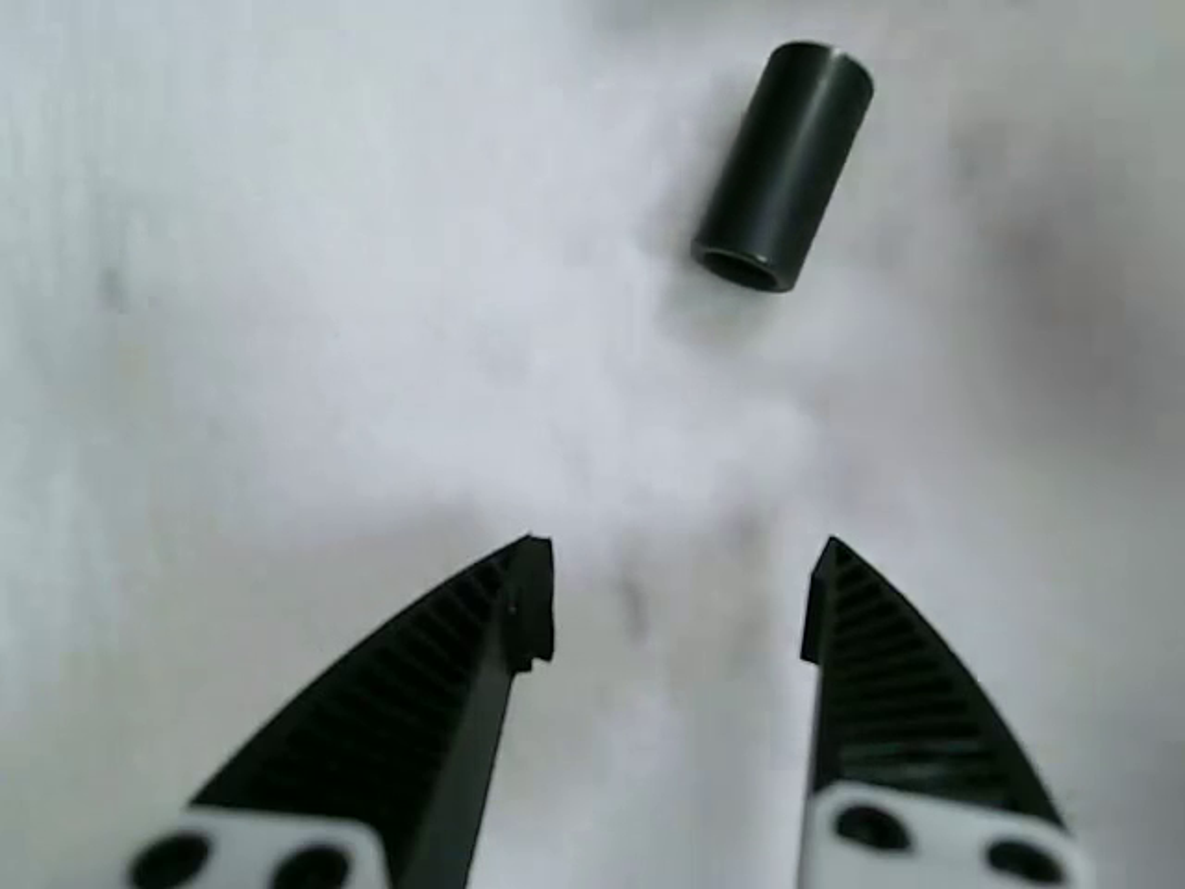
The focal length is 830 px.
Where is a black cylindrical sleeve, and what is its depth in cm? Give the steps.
Position in the image: (782, 167)
Opposite edges: (733, 144), (834, 186)
Span in the image = √((834 - 733)² + (186 - 144)²) = 109 px
Physical span ≈ 1.7 cm
Distance from the camera = focal length · physical span / span in the image = 830 · 1.7 / 109 = 12.9 cm
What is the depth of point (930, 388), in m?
0.14
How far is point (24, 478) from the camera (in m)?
0.16
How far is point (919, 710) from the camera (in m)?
0.09
